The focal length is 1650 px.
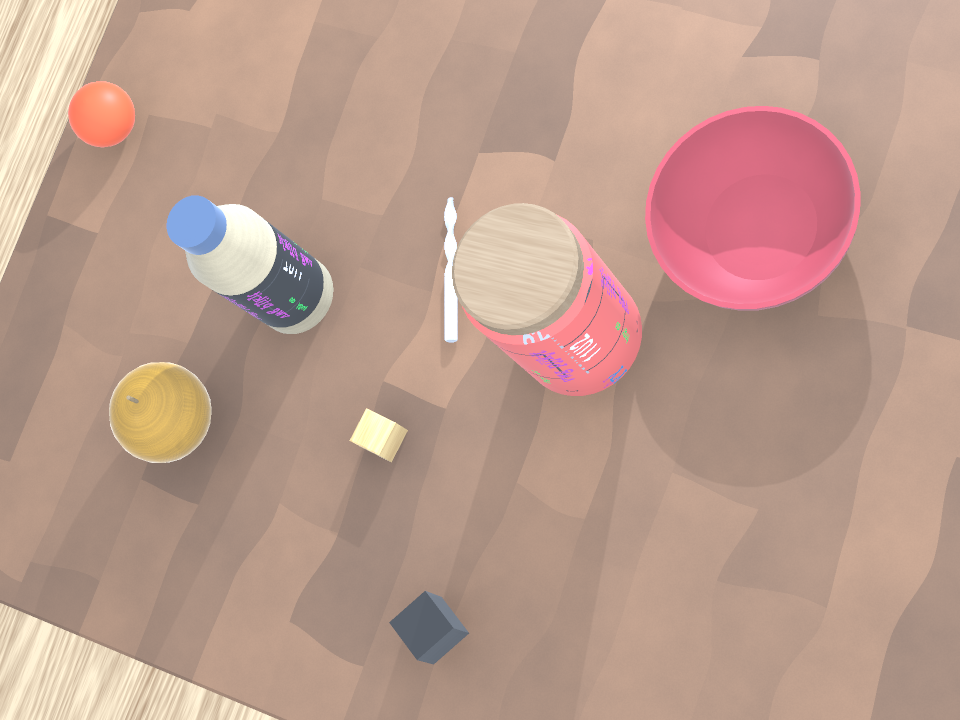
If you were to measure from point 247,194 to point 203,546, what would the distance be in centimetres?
22.6

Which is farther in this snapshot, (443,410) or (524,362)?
(443,410)

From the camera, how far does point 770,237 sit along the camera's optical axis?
0.931 meters

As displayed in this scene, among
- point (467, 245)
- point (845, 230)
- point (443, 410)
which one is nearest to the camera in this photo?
point (467, 245)

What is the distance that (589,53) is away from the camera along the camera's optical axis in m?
1.002

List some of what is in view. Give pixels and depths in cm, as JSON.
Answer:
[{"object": "bottle", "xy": [251, 264], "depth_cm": 92.3}, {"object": "jar", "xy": [546, 299], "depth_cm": 82.0}]

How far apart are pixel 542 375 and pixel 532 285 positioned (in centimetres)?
9.1

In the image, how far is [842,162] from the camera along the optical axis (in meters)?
0.899

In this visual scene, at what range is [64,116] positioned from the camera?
1.891 metres

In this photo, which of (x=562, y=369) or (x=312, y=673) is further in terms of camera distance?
(x=312, y=673)

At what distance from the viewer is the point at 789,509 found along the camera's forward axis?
0.892 meters

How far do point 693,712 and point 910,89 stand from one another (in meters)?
0.368

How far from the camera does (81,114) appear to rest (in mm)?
1060

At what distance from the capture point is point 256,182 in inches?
41.48

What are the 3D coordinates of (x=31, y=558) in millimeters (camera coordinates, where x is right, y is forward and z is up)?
(-282, 1034, -125)

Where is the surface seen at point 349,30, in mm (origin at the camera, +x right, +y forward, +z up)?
(-84, 1061, 212)

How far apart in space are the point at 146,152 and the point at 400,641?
37.4 centimetres

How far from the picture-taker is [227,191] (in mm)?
1059
